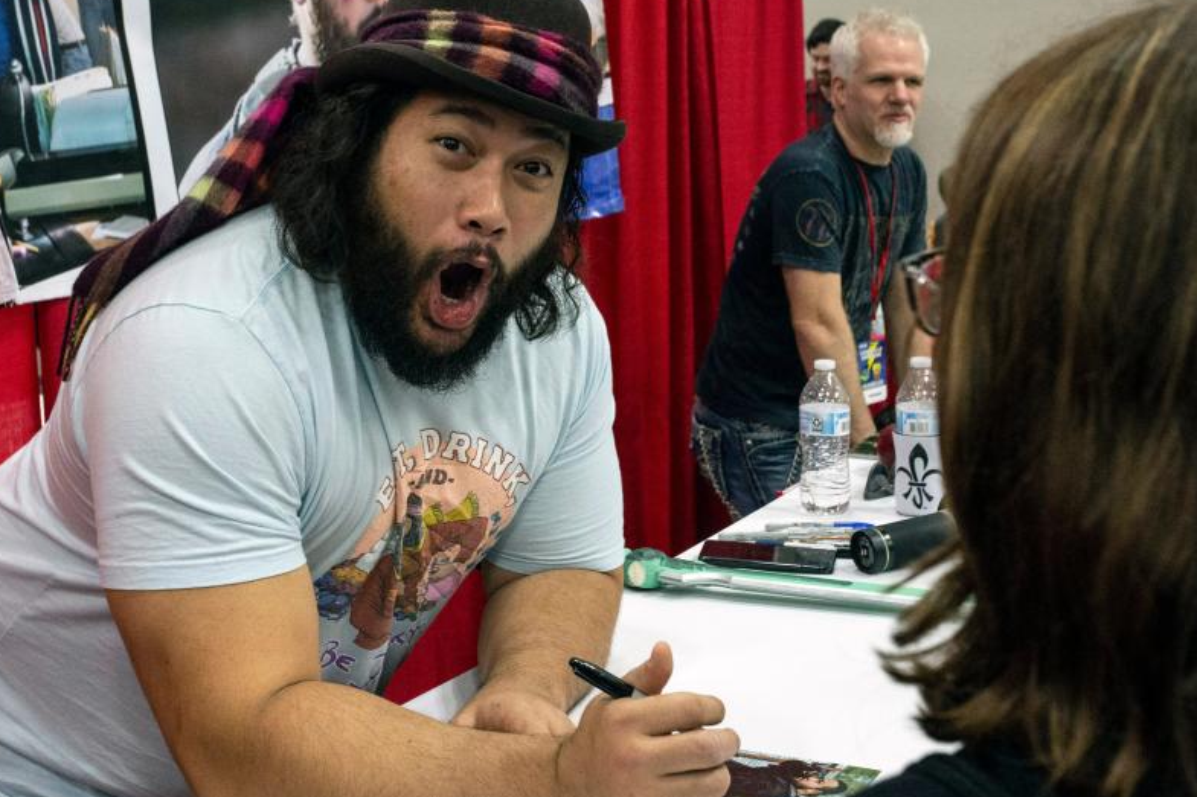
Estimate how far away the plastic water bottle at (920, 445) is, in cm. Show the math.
Edges: (913, 356), (918, 516)
Physical size ≈ 23.5 cm
Size in pixels = sqrt((918 - 913)^2 + (516 - 356)^2) = 160 px
Focal length ≈ 1360 px
Depth = focal length * physical size / size in pixels = 1360 * 23.5 / 160 = 199.8 cm
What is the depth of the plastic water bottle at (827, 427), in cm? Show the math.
Edges: (824, 358), (824, 514)
Physical size ≈ 24.1 cm
Size in pixels = 514 - 358 = 156 px
Depth = focal length * physical size / size in pixels = 1360 * 24.1 / 156 = 210.1 cm
